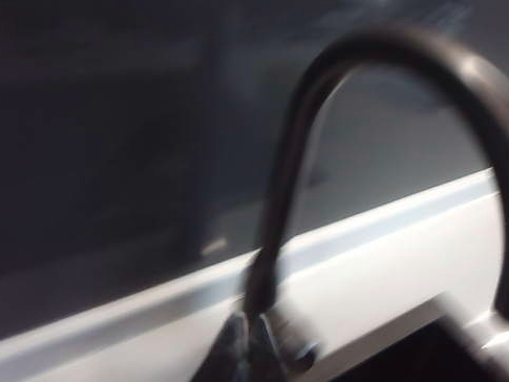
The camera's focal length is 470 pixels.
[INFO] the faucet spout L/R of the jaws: right
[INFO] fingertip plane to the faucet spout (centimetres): 12.1
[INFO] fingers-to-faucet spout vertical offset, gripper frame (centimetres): up 1.0
